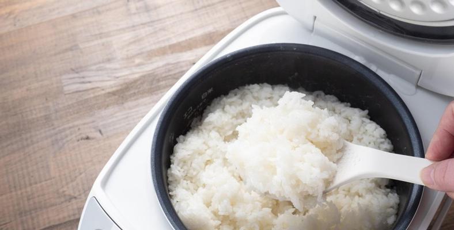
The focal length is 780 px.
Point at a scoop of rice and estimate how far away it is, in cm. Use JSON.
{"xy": [288, 150], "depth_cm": 60.8}
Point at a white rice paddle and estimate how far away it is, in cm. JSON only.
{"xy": [375, 165], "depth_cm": 60.0}
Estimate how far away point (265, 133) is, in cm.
63.1
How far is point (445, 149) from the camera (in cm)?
61.0
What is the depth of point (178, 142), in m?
0.674
